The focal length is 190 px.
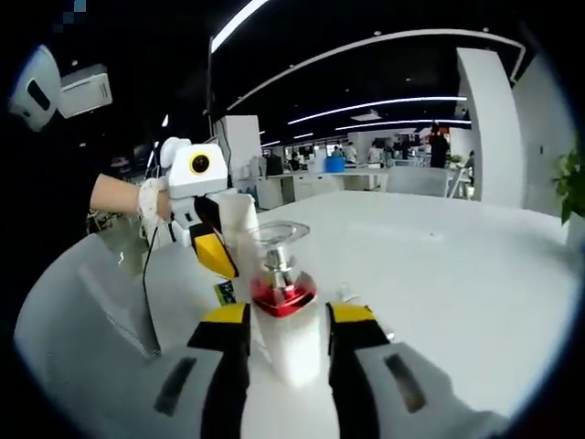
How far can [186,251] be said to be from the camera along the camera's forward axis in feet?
1.713

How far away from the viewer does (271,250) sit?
107 millimetres

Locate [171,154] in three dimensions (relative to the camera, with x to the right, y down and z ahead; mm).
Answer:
(-146, -80, 197)

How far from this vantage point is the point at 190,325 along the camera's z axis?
235 millimetres

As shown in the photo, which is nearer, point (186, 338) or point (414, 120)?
point (186, 338)

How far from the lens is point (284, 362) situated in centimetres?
12.6

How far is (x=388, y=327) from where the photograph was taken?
19.4 centimetres

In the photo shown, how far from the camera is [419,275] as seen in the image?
27.8cm

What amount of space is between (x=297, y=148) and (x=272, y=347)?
560.6cm

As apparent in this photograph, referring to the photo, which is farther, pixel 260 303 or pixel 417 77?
pixel 417 77

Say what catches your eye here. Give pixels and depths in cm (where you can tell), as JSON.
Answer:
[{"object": "upright white bottle", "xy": [282, 340], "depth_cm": 11.4}, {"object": "white table", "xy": [457, 274]}, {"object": "pump bottle", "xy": [281, 315], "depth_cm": 10.6}]

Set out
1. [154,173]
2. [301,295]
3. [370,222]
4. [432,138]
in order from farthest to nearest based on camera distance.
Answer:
[432,138] > [154,173] > [370,222] > [301,295]

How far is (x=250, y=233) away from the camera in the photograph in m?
0.122

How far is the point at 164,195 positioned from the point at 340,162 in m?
2.988

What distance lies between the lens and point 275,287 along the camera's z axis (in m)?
0.110

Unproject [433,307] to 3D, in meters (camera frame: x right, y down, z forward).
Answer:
(0.210, 0.130, 0.197)

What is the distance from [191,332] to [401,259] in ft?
1.328

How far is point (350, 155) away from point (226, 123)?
11.274 ft
